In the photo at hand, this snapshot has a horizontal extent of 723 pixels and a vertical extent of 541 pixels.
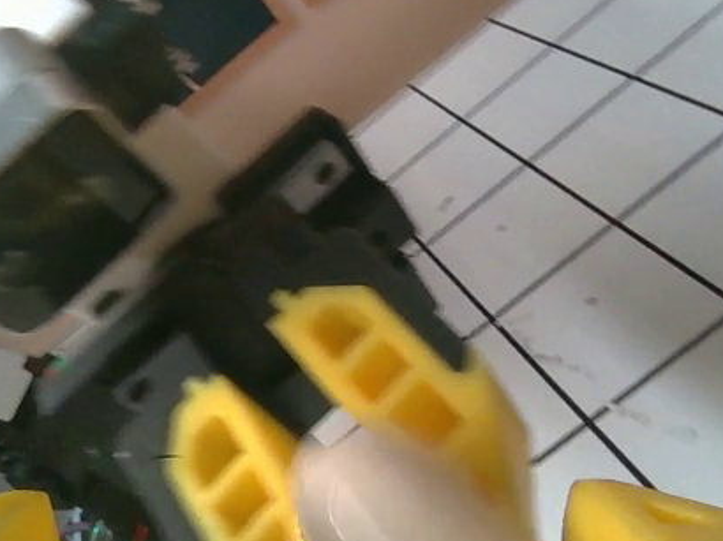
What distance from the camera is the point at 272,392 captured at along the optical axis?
0.167 m

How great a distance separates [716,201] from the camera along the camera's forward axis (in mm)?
436

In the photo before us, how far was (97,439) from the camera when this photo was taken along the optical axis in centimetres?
15.4

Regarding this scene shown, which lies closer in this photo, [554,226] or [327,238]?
[327,238]

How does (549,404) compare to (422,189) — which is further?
(422,189)

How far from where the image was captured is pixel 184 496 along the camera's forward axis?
0.129 meters

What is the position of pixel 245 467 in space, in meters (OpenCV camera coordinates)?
(-0.022, 0.037, 0.128)

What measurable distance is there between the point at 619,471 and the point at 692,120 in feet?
0.823

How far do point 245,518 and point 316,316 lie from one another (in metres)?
0.040

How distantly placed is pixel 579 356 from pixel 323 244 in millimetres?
311

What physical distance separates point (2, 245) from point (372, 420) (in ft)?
0.231

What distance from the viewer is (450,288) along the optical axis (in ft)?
1.658

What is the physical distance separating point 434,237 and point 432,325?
0.420 m

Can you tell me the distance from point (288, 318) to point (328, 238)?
0.061 ft

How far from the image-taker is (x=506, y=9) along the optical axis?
69.5 cm

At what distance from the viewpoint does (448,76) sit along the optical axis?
677mm

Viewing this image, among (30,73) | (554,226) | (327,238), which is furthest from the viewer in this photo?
(554,226)

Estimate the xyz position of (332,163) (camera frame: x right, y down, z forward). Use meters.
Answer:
(-0.007, -0.026, 0.168)

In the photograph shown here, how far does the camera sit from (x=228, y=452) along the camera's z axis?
0.138 metres

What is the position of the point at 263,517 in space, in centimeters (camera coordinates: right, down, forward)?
(-1.8, 4.4, 12.4)

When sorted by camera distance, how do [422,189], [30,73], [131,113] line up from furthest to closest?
[422,189] → [131,113] → [30,73]

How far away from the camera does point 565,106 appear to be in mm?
560
